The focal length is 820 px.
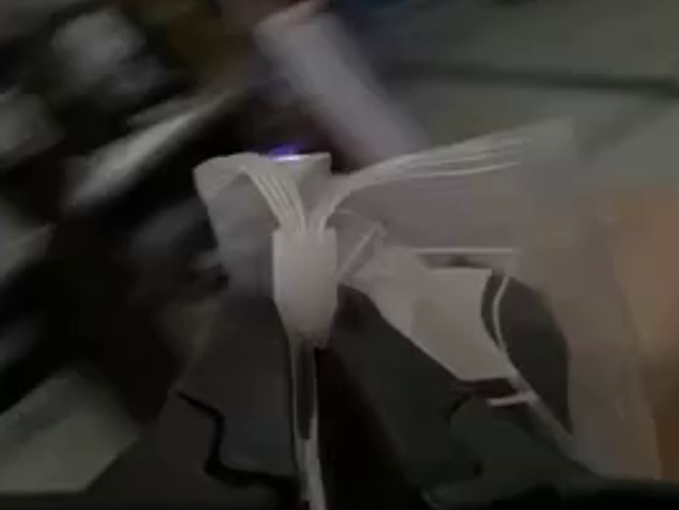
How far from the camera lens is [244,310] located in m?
0.096

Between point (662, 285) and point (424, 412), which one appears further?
point (662, 285)

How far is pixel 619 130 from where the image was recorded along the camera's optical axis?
2.706 meters

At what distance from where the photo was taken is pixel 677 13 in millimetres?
3206

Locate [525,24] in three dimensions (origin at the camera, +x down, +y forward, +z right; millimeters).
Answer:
(-1192, 4334, 940)

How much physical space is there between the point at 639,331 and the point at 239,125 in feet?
2.005

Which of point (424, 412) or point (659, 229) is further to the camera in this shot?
point (659, 229)

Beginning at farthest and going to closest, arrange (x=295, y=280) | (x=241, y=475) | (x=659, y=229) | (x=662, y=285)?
(x=659, y=229) > (x=662, y=285) > (x=295, y=280) > (x=241, y=475)

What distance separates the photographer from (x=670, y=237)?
1.830ft

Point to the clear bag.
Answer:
(290, 224)

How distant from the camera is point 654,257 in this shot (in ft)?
1.828

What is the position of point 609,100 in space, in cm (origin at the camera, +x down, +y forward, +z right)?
(-53.3, 293.5, 90.4)

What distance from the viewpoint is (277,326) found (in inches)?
3.57

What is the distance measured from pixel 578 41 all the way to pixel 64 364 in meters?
3.131

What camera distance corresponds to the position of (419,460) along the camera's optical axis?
6.5 cm

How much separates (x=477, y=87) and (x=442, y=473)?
13.149ft

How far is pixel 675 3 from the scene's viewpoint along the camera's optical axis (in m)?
3.303
